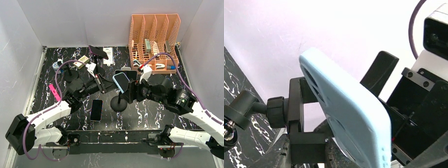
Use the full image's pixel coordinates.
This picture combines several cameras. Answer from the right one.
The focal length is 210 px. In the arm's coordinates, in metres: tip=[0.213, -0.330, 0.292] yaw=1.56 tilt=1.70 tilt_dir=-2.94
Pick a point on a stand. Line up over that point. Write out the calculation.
Stand: at (296, 113)
Where the gripper would land: (307, 140)
Error right in the image ≈ -0.015 m
Error up in the image ≈ 0.016 m
Image right, in the arm's axes = (cos(yaw), sin(yaw)) = (cos(1.56), sin(1.56)) = (0.011, 1.000)
Image up, in the arm's axes = (-sin(yaw), cos(yaw)) = (-1.000, 0.011)
Move = error right × image right + error up × image up = -0.015 × (0.011, 1.000) + 0.016 × (-1.000, 0.011) = (-0.016, -0.015) m
Goal = tip + move = (0.213, -0.330) + (-0.016, -0.015) = (0.197, -0.345) m
Length of the move = √((-0.016)² + (-0.015)²) = 0.022 m
Already lined up (within 0.02 m)? 0.022 ≥ 0.02, so no
